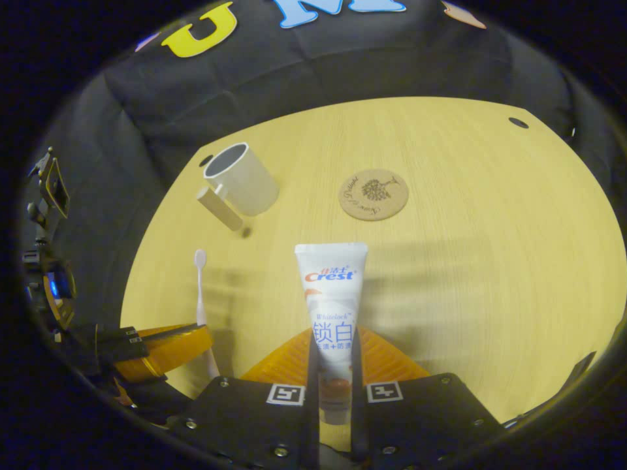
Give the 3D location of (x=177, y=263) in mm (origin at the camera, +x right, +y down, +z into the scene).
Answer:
(-260, 58, 337)

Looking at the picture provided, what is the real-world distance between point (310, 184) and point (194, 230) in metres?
0.248

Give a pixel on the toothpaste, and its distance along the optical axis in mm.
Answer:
[333, 294], 108 mm

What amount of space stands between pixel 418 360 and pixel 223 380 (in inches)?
6.95

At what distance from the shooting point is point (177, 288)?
30.3 centimetres

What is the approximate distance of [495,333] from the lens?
0.419 feet

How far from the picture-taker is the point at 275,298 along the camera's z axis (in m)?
0.234

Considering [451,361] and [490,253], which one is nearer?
[451,361]

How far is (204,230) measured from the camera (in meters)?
0.356

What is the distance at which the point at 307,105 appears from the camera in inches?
22.13

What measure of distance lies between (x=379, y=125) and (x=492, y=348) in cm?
45.9

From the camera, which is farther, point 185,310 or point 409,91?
point 409,91

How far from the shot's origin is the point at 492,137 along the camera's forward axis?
9.76 inches

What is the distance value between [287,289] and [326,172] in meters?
0.209

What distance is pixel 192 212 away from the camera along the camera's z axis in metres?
0.414

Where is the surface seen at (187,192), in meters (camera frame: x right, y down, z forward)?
(-0.350, -0.134, 0.492)

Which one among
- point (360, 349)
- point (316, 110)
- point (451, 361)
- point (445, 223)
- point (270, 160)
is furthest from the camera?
point (316, 110)

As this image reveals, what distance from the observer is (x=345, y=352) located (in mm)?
105
